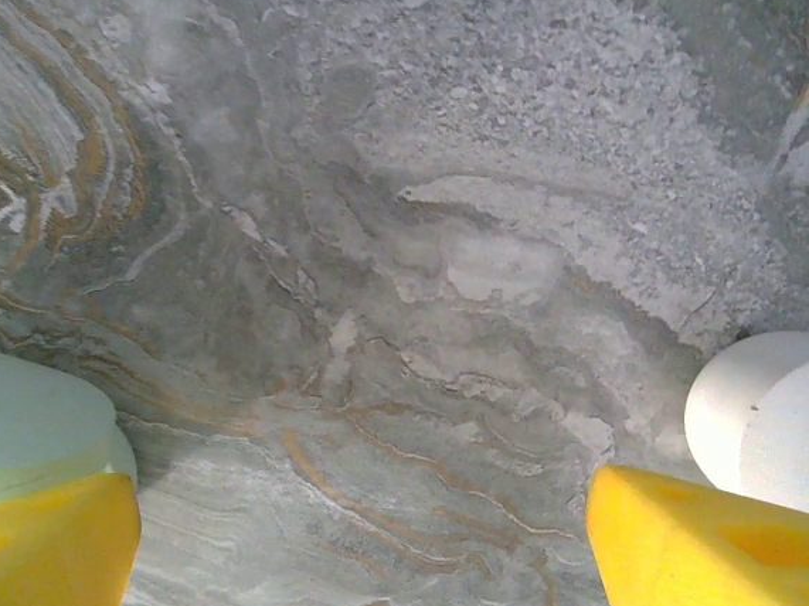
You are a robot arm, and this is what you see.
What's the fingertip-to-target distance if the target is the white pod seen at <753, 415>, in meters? 0.073 meters
